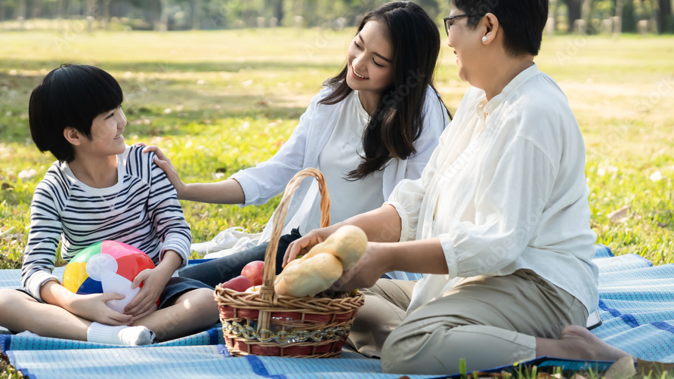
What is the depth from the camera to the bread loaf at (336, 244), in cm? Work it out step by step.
Opposite edges: (305, 259), (353, 225)
Actual size across the line of sight: about 18.9 cm
Apparent size = sqrt((353 - 305)^2 + (259 - 225)^2) = 59 px
Focal length: about 680 px
Depth = focal length * actual size / apparent size = 680 * 18.9 / 59 = 217.8 cm
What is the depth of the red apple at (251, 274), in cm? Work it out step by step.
Opposite edges: (254, 260), (254, 285)
Actual size across the line of sight: about 9.4 cm
Apparent size = 285 - 260 = 25 px
Depth = focal length * actual size / apparent size = 680 * 9.4 / 25 = 255.7 cm
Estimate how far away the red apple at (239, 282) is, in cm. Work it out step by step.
Opposite edges: (223, 288), (246, 277)
Actual size across the line of sight: about 9.4 cm
Apparent size = sqrt((246 - 223)^2 + (288 - 277)^2) = 25 px
Depth = focal length * actual size / apparent size = 680 * 9.4 / 25 = 255.7 cm
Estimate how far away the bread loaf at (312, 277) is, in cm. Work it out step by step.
Opposite edges: (274, 285), (342, 268)
Actual size across the line of sight: about 22.7 cm
Apparent size = sqrt((342 - 274)^2 + (285 - 268)^2) = 70 px
Depth = focal length * actual size / apparent size = 680 * 22.7 / 70 = 220.5 cm
